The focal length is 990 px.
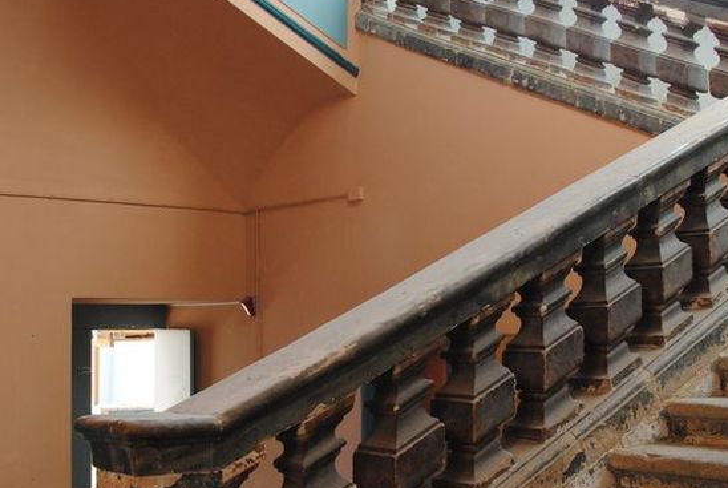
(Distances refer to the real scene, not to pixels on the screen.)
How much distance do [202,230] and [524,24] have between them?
121 inches

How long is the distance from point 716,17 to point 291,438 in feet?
11.7

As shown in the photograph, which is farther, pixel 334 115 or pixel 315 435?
pixel 334 115

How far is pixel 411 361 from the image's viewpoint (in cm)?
231

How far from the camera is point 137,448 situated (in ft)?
5.96

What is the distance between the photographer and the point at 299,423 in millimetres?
2090

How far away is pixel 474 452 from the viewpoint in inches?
95.9

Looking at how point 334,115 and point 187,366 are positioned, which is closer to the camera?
point 334,115

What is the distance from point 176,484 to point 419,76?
181 inches

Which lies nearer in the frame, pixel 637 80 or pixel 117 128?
pixel 637 80

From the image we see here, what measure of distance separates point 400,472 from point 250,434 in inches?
17.8

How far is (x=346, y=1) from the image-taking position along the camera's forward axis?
21.5 feet

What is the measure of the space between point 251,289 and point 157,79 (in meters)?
1.83

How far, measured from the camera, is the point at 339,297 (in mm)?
6845

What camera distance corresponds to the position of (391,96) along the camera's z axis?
6347 millimetres

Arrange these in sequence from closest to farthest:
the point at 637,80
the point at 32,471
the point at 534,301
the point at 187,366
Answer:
the point at 534,301 < the point at 637,80 < the point at 32,471 < the point at 187,366

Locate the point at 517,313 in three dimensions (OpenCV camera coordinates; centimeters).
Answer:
(42, 19, 269)

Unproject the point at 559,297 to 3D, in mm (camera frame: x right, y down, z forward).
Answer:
(535, 145, 2684)

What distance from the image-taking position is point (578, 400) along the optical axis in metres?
2.74

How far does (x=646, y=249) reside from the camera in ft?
9.95

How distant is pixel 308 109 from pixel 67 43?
1.63 metres

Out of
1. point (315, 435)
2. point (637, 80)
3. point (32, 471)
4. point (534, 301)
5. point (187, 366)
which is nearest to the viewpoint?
point (315, 435)

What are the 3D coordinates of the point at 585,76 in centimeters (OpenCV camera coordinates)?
(118, -89, 527)
